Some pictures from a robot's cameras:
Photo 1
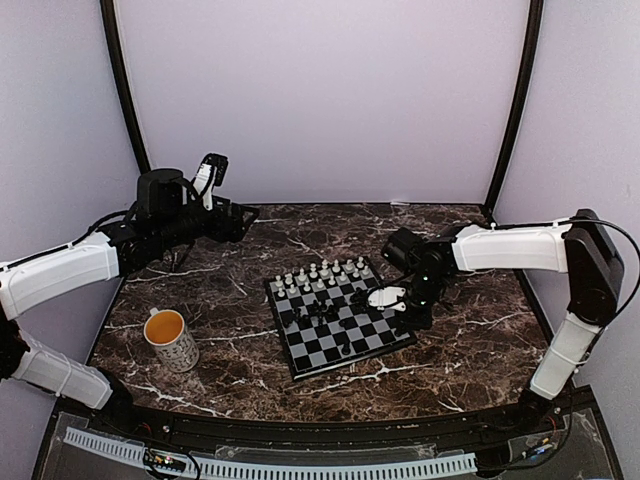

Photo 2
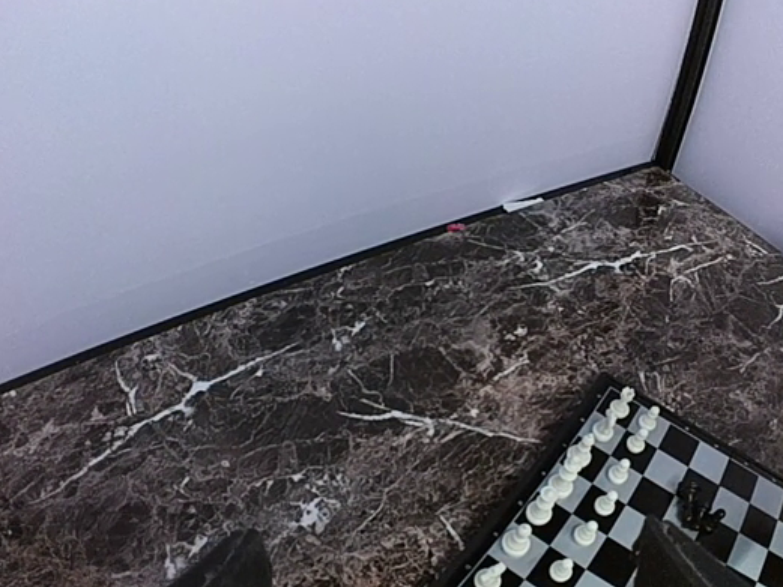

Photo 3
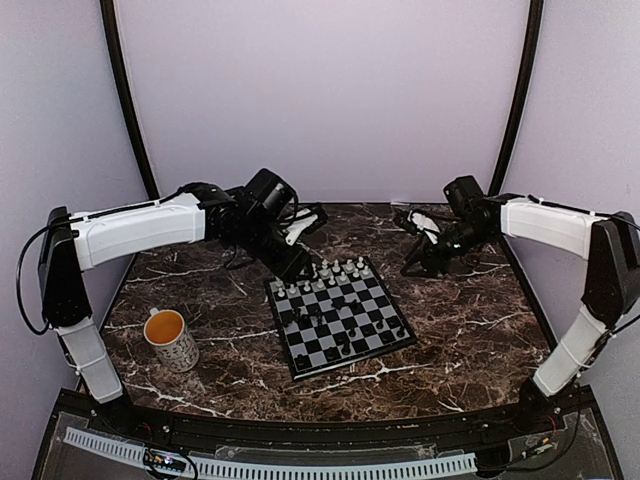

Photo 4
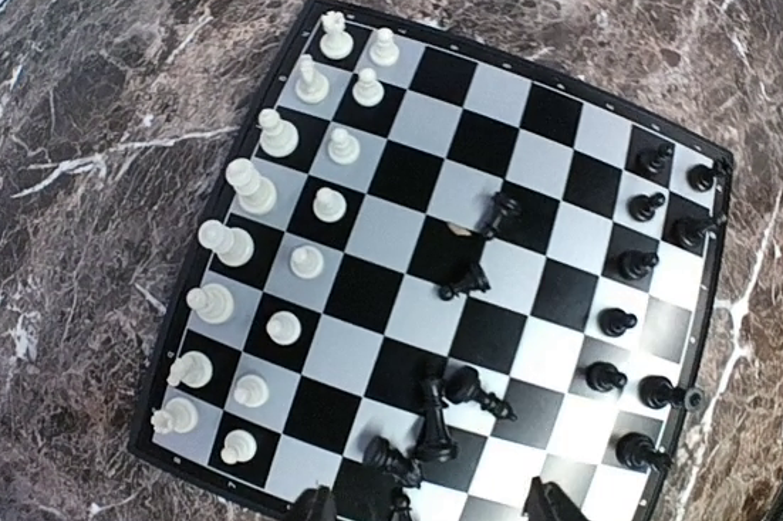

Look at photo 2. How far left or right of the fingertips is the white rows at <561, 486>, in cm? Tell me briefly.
Roughly 8.5 cm right for the white rows at <561, 486>.
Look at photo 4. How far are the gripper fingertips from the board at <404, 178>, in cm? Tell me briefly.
17.8 cm away.
